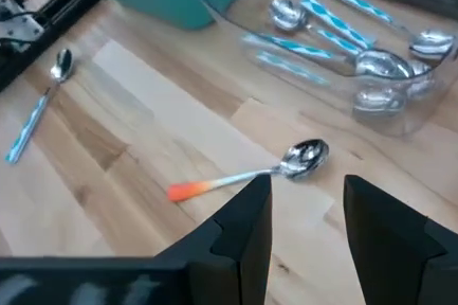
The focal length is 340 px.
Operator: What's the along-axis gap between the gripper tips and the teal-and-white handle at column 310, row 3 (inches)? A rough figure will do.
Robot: 13 inches forward.
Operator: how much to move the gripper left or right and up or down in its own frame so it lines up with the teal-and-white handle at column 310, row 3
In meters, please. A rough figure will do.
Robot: To line the gripper up with the teal-and-white handle at column 310, row 3 in its own frame, it should move 0.03 meters right and 0.06 meters up.
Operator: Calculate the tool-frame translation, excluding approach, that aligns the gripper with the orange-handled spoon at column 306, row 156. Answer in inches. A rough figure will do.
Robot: Aligning the claw with the orange-handled spoon at column 306, row 156 in gripper coordinates takes 1 inch right and 3 inches down.
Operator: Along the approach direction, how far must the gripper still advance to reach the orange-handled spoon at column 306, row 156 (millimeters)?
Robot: Still 184 millimeters.
